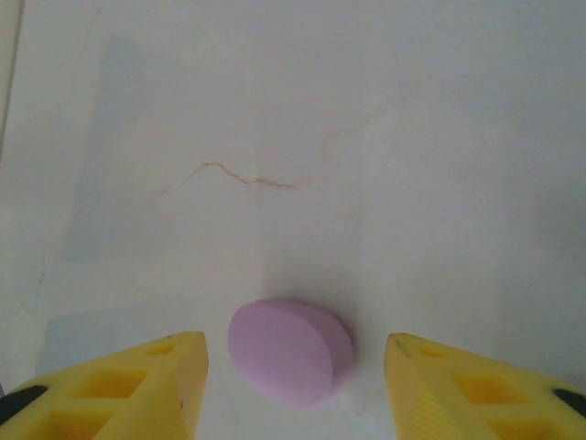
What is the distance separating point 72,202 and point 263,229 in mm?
243

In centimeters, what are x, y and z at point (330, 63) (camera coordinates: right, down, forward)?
(1.8, -7.2, 16.6)

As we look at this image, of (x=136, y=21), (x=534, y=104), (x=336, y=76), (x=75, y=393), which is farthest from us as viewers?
(x=136, y=21)

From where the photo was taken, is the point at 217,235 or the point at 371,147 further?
the point at 217,235

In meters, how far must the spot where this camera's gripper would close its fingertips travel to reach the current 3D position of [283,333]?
0.058

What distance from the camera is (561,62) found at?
11.3cm

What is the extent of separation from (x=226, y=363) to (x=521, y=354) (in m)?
0.149

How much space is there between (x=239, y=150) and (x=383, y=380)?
13.6 centimetres

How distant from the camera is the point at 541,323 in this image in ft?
0.380

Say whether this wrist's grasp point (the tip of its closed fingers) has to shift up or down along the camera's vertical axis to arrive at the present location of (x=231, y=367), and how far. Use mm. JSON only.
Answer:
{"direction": "down", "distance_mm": 51}

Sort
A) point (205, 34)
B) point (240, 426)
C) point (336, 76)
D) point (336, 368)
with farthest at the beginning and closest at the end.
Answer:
point (205, 34) → point (240, 426) → point (336, 76) → point (336, 368)

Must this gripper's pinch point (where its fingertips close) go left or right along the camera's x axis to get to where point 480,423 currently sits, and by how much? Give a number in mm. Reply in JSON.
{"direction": "right", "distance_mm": 27}

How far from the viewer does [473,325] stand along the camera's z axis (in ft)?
0.420

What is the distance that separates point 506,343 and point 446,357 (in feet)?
0.209

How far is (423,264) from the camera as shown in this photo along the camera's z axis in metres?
0.139

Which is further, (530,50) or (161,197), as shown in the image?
(161,197)

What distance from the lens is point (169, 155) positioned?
242 millimetres

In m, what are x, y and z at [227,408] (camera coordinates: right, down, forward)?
(-0.036, 0.110, 0.206)

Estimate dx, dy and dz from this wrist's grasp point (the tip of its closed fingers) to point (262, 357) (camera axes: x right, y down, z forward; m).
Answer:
(-0.014, 0.027, 0.063)

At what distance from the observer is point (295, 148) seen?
0.583 feet

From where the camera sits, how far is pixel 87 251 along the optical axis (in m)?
0.318

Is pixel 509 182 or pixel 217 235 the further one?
pixel 217 235

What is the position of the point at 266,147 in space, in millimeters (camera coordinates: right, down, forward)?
(-12, -38, 189)

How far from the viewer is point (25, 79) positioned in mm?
425

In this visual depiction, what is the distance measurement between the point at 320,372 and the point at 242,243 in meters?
0.085

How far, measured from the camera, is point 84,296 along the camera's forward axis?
0.321 metres

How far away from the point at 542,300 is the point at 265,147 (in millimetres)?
136
